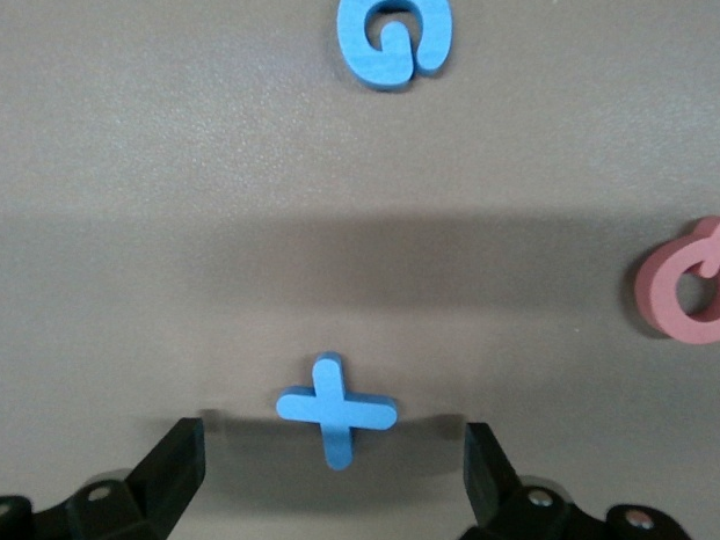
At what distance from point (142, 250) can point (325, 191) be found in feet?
0.200

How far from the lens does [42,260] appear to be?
143 mm

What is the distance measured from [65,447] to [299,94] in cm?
14.2

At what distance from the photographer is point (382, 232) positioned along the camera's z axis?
139 mm

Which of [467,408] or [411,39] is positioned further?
[467,408]

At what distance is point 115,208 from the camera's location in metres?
0.140

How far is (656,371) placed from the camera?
0.473 ft

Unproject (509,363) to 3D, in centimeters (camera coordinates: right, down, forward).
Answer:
(4.9, 3.0, 14.5)

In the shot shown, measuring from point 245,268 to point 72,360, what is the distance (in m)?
0.067

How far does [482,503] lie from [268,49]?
145 mm

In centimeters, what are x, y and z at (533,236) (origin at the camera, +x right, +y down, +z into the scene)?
(5.4, -1.0, 13.8)

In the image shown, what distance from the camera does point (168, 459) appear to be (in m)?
0.123

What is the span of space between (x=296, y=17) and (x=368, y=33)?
2.1cm

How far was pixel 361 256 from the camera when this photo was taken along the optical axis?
141mm

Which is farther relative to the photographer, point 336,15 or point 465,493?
point 465,493

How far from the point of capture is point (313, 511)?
0.509ft

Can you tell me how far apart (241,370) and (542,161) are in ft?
0.378

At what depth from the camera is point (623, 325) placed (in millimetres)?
142

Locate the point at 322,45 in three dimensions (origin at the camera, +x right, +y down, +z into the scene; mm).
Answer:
(-11, -66, 131)

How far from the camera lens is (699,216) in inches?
5.36
